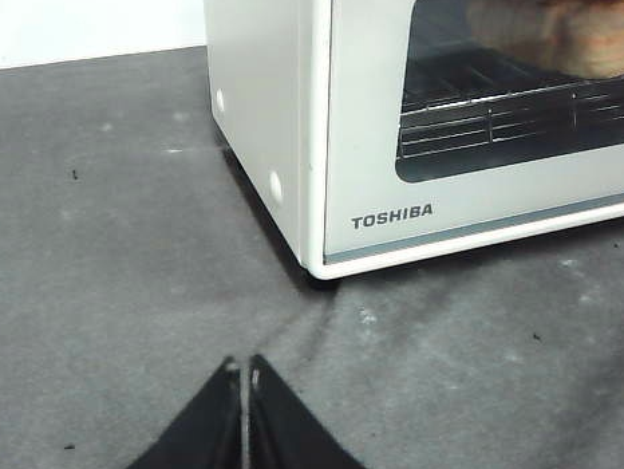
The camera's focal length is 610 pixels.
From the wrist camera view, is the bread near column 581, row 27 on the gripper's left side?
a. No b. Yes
a
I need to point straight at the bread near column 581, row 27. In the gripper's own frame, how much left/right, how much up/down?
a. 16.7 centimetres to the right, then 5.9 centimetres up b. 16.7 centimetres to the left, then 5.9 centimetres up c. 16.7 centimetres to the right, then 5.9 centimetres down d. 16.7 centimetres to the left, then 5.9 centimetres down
a
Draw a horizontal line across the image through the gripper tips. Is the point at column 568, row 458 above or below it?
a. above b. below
b
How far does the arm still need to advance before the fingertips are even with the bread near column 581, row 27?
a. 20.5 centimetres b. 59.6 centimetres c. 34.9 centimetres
a
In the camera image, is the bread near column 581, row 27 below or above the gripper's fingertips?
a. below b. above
b
